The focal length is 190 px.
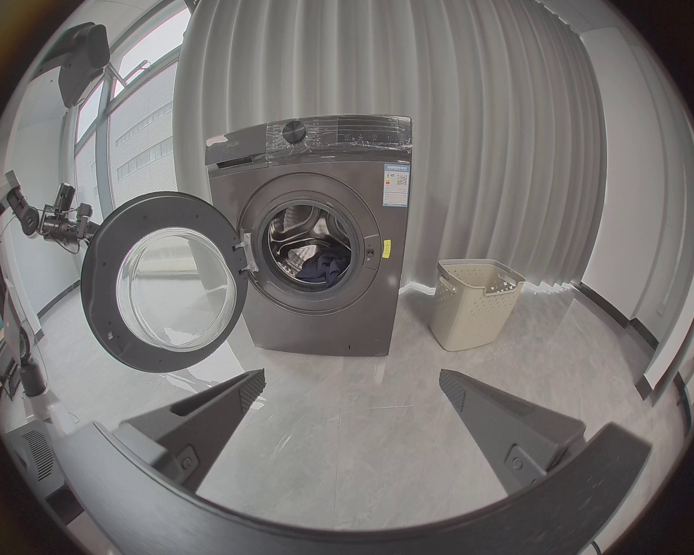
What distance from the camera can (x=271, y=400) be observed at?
1.863 ft

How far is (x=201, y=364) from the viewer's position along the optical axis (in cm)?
67.1

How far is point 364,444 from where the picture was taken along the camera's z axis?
446 mm

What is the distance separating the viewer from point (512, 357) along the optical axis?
0.664 metres

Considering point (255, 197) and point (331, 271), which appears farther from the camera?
point (331, 271)

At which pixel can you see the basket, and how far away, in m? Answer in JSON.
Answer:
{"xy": [472, 304], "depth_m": 0.623}

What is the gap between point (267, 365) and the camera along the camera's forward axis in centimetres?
71.1

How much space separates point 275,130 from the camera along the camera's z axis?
1.284 feet

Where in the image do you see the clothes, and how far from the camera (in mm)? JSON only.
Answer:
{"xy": [322, 267], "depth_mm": 678}

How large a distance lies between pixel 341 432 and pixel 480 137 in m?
1.510

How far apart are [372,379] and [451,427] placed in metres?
0.334

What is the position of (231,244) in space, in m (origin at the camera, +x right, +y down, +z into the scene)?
(-0.333, -0.092, 0.486)

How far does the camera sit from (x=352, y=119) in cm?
37.8

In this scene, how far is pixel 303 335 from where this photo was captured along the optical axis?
70.9 cm

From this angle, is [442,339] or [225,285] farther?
[442,339]

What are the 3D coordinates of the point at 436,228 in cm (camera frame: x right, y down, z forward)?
(54.8, -29.6, 107.5)

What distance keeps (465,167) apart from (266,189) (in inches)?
41.73

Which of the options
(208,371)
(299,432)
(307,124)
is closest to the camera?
(307,124)

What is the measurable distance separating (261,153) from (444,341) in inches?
38.06
